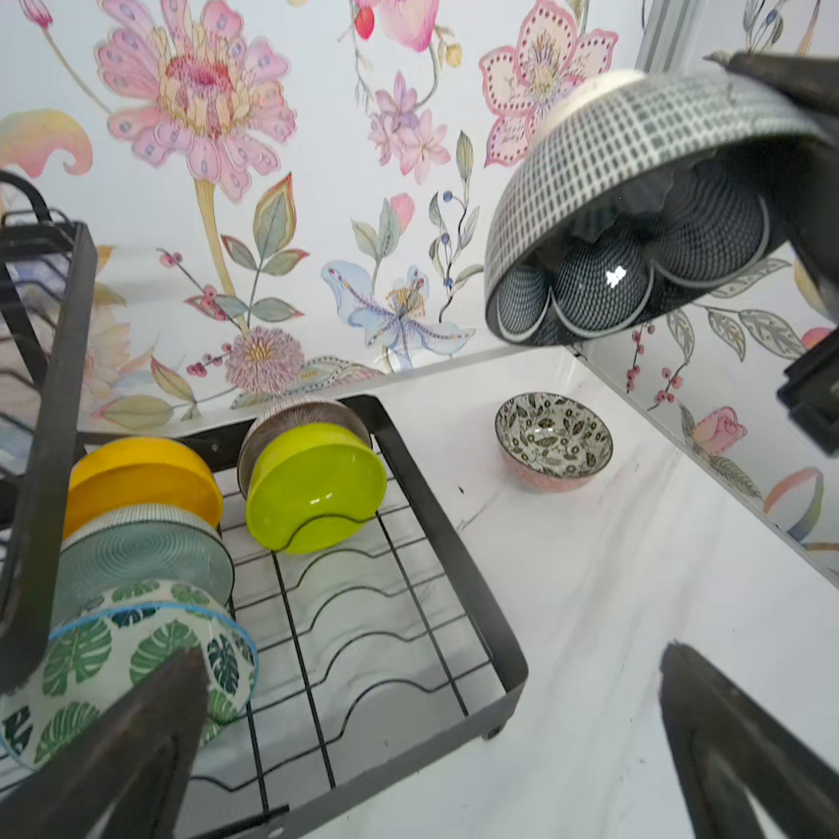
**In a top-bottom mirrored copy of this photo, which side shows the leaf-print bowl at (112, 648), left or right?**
left

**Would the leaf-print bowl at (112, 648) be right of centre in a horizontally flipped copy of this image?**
yes

